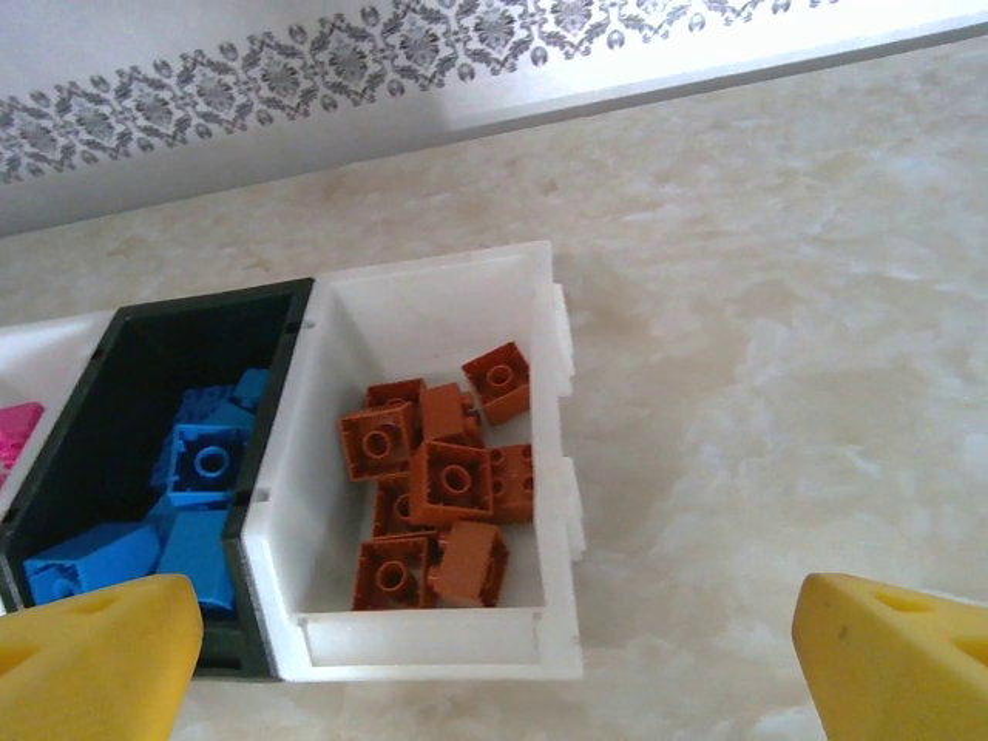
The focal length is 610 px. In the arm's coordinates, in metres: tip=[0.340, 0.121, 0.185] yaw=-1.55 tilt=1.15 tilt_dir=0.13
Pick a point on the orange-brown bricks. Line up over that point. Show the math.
Orange-brown bricks: pixel (497, 378)
Spot straight below the gripper: below the image
Offset right in the image ≈ -0.034 m
Offset up in the image ≈ 0.169 m
Image right, in the arm's axes = (cos(yaw), sin(yaw)) = (cos(-1.55), sin(-1.55)) = (0.021, -1.000)
Image up, in the arm's axes = (-sin(yaw), cos(yaw)) = (1.000, 0.021)
Move = offset right × image right + offset up × image up = -0.034 × (0.021, -1.000) + 0.169 × (1.000, 0.021) = (0.168, 0.038) m
Target = tip + move = (0.340, 0.121) + (0.168, 0.038) = (0.508, 0.159) m
Distance to move = √(0.168² + 0.038²) = 0.172 m
Lined up before the move (within 0.02 m)? 0.172 ≥ 0.02, so no
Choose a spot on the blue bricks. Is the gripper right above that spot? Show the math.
Blue bricks: pixel (203, 454)
Spot straight below the gripper: below the image
Offset right in the image ≈ -0.156 m
Offset up in the image ≈ 0.110 m
Image right, in the arm's axes = (cos(yaw), sin(yaw)) = (cos(-1.55), sin(-1.55)) = (0.021, -1.000)
Image up, in the arm's axes = (-sin(yaw), cos(yaw)) = (1.000, 0.021)
Move = offset right × image right + offset up × image up = -0.156 × (0.021, -1.000) + 0.110 × (1.000, 0.021) = (0.107, 0.158) m
Target = tip + move = (0.340, 0.121) + (0.107, 0.158) = (0.447, 0.279) m
Distance to move = √(0.107² + 0.158²) = 0.191 m
Lined up (within 0.02 m)? 0.191 ≥ 0.02, so no
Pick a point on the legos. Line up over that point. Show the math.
Legos: pixel (451, 480)
Spot straight below the gripper: below the image
Offset right in the image ≈ -0.054 m
Offset up in the image ≈ 0.105 m
Image right, in the arm's axes = (cos(yaw), sin(yaw)) = (cos(-1.55), sin(-1.55)) = (0.021, -1.000)
Image up, in the arm's axes = (-sin(yaw), cos(yaw)) = (1.000, 0.021)
Move = offset right × image right + offset up × image up = -0.054 × (0.021, -1.000) + 0.105 × (1.000, 0.021) = (0.104, 0.056) m
Target = tip + move = (0.340, 0.121) + (0.104, 0.056) = (0.444, 0.177) m
Distance to move = √(0.104² + 0.056²) = 0.118 m
Lined up before the move (within 0.02 m)? 0.118 ≥ 0.02, so no
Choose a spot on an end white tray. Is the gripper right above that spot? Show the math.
End white tray: pixel (419, 331)
Spot straight below the gripper: below the image
Offset right in the image ≈ -0.073 m
Offset up in the image ≈ 0.193 m
Image right, in the arm's axes = (cos(yaw), sin(yaw)) = (cos(-1.55), sin(-1.55)) = (0.021, -1.000)
Image up, in the arm's axes = (-sin(yaw), cos(yaw)) = (1.000, 0.021)
Move = offset right × image right + offset up × image up = -0.073 × (0.021, -1.000) + 0.193 × (1.000, 0.021) = (0.191, 0.077) m
Target = tip + move = (0.340, 0.121) + (0.191, 0.077) = (0.531, 0.198) m
Distance to move = √(0.191² + 0.077²) = 0.206 m
Lined up (within 0.02 m)? 0.206 ≥ 0.02, so no
